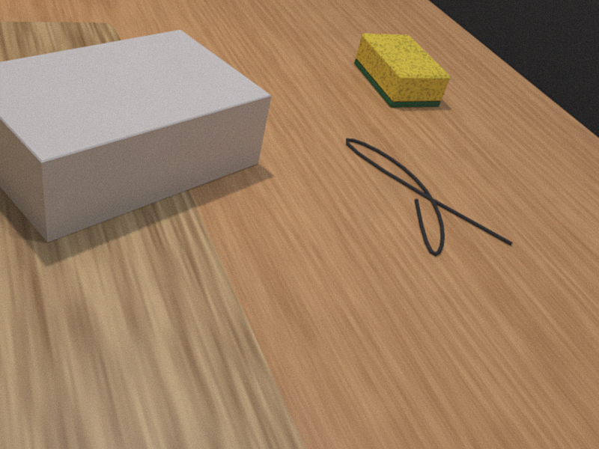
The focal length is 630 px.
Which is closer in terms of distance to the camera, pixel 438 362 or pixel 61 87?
pixel 438 362

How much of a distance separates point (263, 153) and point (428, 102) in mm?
199

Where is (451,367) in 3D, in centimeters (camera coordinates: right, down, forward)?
(8.9, 8.3, 36.7)

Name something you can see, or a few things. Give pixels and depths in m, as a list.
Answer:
- box [121, 128]: 0.376 m
- sponge [400, 70]: 0.580 m

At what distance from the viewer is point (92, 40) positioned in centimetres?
57.5

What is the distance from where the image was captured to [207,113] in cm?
40.8

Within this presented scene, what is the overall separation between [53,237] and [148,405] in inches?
5.07

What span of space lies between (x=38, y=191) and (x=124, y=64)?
0.402 ft

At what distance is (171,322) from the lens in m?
0.35

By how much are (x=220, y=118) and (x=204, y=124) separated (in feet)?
0.04

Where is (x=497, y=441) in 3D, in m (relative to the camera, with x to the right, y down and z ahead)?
(0.105, 0.116, 0.334)

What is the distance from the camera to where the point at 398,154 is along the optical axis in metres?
0.53

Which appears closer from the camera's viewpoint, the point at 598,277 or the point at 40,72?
the point at 40,72

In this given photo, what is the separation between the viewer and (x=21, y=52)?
534 mm

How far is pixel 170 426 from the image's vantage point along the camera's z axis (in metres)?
0.30

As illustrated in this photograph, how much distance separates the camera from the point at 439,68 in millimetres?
602

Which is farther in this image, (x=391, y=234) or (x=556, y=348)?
(x=391, y=234)

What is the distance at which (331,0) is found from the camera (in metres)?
0.78
